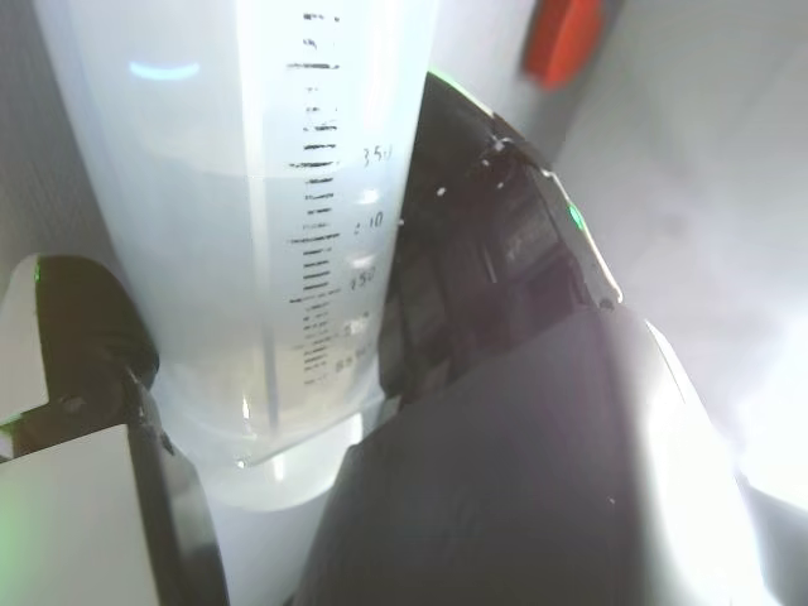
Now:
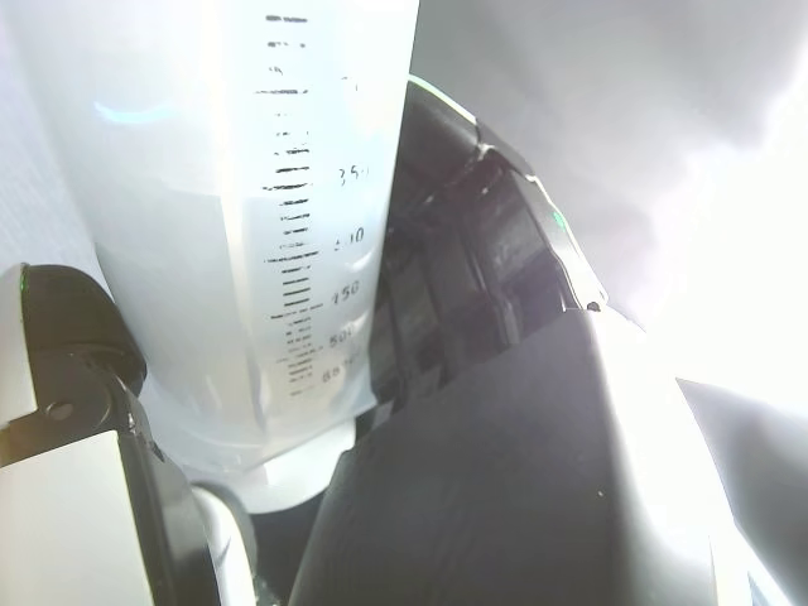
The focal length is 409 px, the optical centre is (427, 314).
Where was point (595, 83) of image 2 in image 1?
[774, 198]
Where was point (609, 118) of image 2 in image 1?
[781, 233]
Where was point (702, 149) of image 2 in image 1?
out of view
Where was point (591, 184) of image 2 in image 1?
[745, 293]
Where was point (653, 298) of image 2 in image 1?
[783, 417]
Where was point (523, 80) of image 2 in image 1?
[696, 180]
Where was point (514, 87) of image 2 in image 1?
[684, 185]
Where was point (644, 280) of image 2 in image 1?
[778, 398]
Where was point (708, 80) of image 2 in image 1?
out of view
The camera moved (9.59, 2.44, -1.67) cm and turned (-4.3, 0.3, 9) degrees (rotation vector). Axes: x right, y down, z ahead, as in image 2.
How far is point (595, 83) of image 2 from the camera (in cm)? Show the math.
Same point in image 1: (774, 198)
Lens distortion: small
Without the rotation = (774, 198) rotated by (4.3, -0.3, -9) degrees = (755, 110)
Disparity in x = 755 - 595 = 160 px
Pixels from centre = 755 - 427 = 328 px
Depth = (focal length × move right - pixels from centre × move ahead) / disparity = (409 × 9.59 - 328 × (-1.67)) / 160 = (3922.31 - (-547.76)) / 160 = 4470.07 / 160 = 27.9 cm
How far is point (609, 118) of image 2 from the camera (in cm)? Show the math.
Same point in image 1: (781, 233)
Lens distortion: small
Without the rotation = (781, 233) rotated by (4.3, -0.3, -9) degrees = (766, 145)
Disparity in x = 766 - 609 = 157 px
Pixels from centre = 766 - 427 = 339 px
Depth = (focal length × move right - pixels from centre × move ahead) / disparity = (409 × 9.59 - 339 × (-1.67)) / 157 = (3922.31 - (-566.13)) / 157 = 4488.44 / 157 = 28.6 cm
